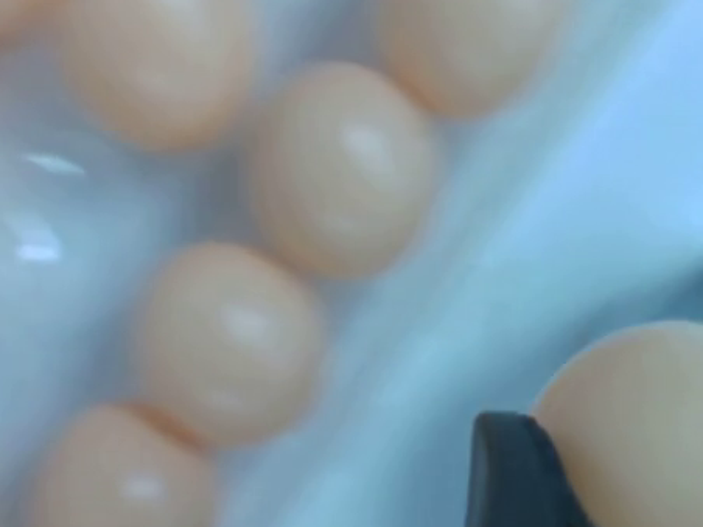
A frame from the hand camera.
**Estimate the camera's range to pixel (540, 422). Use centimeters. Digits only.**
12.1

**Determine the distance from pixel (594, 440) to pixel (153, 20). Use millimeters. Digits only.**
129

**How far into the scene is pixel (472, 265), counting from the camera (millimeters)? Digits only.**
259

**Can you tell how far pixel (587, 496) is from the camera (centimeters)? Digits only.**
11.0

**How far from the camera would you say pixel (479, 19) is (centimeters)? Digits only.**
20.1

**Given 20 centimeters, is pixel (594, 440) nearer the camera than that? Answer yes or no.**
yes

